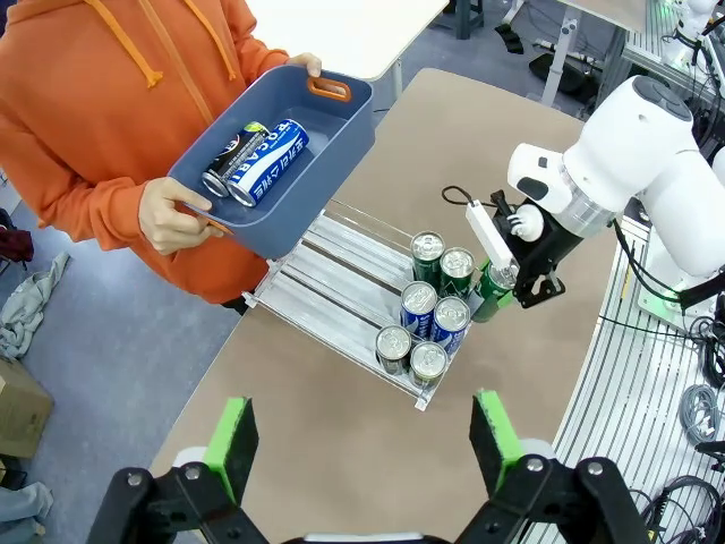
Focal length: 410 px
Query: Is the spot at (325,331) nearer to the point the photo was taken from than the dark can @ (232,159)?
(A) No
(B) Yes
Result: A
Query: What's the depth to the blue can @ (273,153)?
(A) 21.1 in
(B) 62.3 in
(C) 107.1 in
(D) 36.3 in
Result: A
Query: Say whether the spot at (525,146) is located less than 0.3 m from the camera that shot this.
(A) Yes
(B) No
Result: B
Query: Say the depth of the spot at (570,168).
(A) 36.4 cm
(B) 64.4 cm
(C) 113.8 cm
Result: A
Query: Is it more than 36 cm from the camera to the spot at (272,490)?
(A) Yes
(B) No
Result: A
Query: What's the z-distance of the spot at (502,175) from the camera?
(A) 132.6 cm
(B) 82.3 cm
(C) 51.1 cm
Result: B
